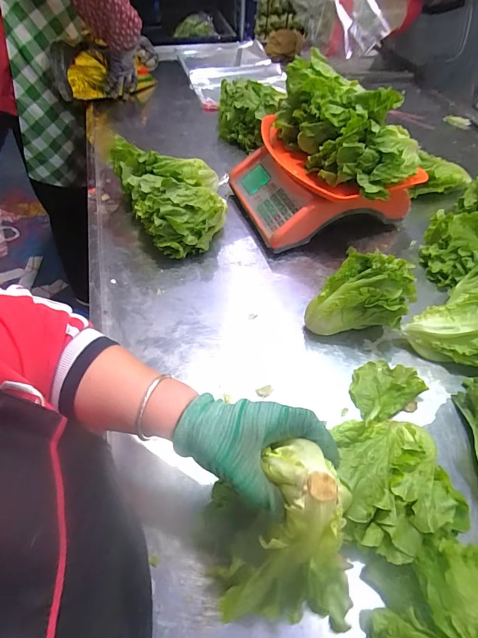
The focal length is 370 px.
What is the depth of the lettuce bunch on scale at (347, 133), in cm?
61.8
